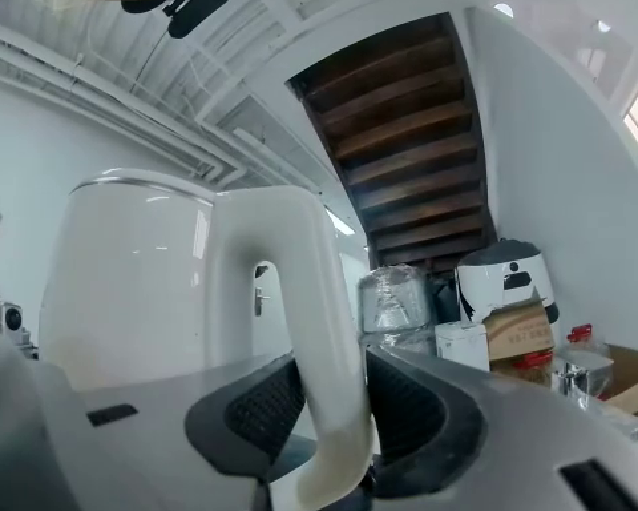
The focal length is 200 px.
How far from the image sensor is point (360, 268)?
5412 millimetres

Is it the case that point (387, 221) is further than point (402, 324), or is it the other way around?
point (387, 221)

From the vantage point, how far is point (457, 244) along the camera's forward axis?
1.901 meters

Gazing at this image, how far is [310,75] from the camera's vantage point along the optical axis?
4.162ft

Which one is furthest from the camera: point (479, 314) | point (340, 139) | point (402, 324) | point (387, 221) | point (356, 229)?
point (356, 229)

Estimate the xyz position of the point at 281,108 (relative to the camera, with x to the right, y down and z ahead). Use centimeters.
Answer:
(-33.3, -121.3, 143.9)

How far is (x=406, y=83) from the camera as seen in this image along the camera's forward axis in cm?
113.9

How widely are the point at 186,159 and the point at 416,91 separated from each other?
2192 mm

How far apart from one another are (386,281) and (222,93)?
5.907ft

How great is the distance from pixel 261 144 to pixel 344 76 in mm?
963

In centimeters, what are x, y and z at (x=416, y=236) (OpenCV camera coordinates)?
(104.9, -20.9, 200.0)

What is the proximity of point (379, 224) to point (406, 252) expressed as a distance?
0.517 metres

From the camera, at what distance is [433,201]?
1.742 m

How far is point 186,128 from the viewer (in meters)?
1.439

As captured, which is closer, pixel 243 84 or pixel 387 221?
pixel 243 84

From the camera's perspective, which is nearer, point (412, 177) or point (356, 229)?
point (412, 177)

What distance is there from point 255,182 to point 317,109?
1.377 metres

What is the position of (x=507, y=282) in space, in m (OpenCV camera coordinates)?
(1.009, 0.151, 0.814)

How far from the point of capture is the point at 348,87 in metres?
1.271

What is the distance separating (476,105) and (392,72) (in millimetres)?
676

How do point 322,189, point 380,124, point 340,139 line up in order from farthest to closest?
point 322,189, point 340,139, point 380,124

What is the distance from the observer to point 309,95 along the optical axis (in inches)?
53.21

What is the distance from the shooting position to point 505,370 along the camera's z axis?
577 mm
